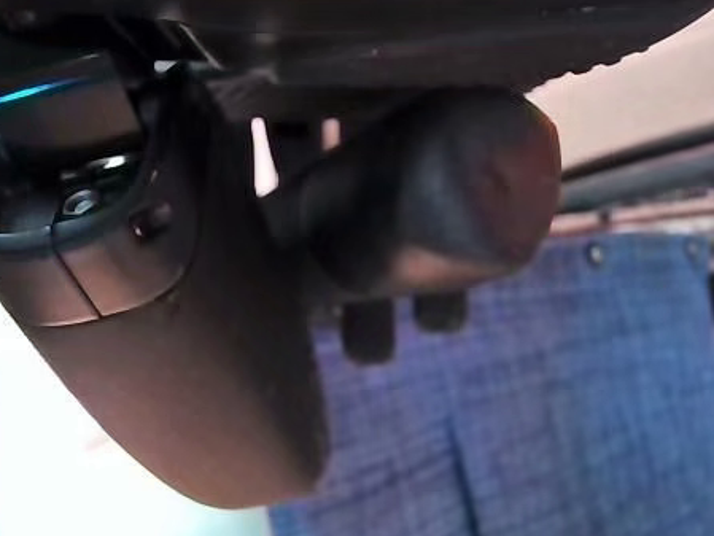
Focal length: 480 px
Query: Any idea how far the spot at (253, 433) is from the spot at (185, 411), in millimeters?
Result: Roughly 14 millimeters.
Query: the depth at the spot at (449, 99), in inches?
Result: Somewhere near 3.2 inches.
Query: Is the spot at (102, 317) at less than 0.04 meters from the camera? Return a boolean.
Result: false
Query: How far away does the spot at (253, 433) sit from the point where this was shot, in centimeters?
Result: Approximately 8.2 centimeters.
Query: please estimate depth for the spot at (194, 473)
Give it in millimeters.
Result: I'd estimate 85 millimeters.
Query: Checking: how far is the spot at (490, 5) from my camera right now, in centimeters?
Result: Its depth is about 5.1 centimeters.
